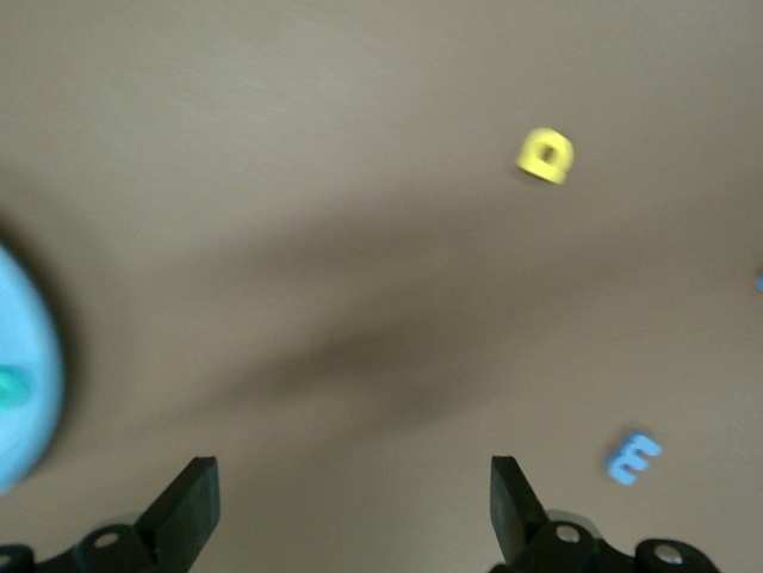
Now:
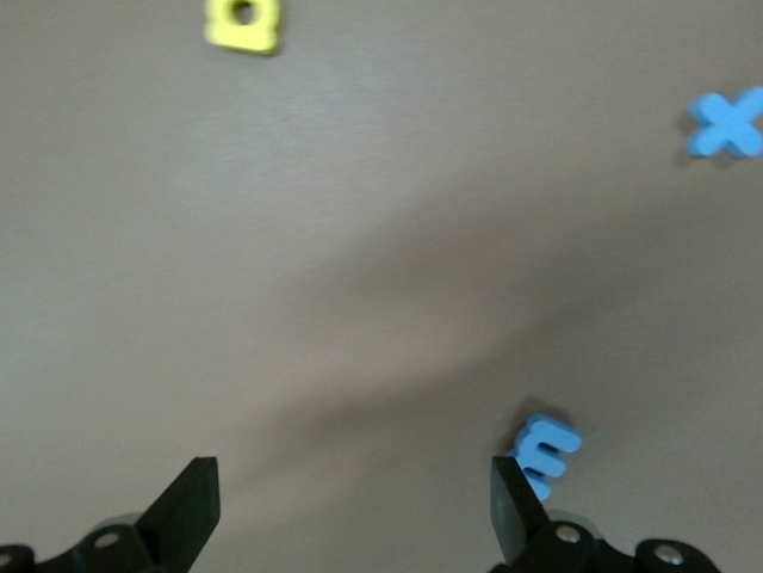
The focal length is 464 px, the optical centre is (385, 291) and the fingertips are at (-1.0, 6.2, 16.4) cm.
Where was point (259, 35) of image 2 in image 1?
[553, 171]
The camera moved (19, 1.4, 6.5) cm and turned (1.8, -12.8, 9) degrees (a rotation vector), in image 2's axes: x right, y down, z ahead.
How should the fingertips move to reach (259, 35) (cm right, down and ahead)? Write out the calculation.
Match in image 1: (553, 171)
Lens distortion: small
Corrected for the turn = (553, 171) rotated by (-1.8, 12.8, -9) degrees = (657, 138)
Disparity in x = 657 - 259 = 398 px
Pixels from centre = 657 - 385 = 272 px
Depth = (focal length · move right - pixels from centre · move ahead) / disparity = (464 · 19 - 272 · 6.5) / 398 = (8816 - 1768) / 398 = 7048 / 398 = 17.7 cm
Right of the camera ≈ -4.9 cm
Down from the camera ≈ -9.9 cm
From the fingertips = (right, down, depth) - fingertips = (-4.9, -9.9, 17.7) - (-1.0, 6.2, 16.4) = (-3.9, -16.1, 1.3) cm
Is that point where the fingertips would close? no
